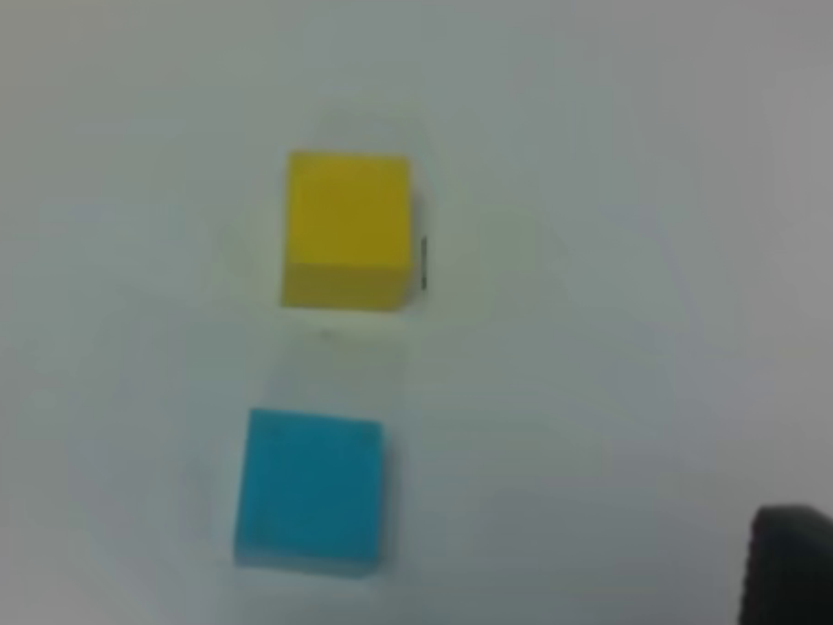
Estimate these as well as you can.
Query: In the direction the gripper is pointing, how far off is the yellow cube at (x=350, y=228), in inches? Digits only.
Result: 8.6
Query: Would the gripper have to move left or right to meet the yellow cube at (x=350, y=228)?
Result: right
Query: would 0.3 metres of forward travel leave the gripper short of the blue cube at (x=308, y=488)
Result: no
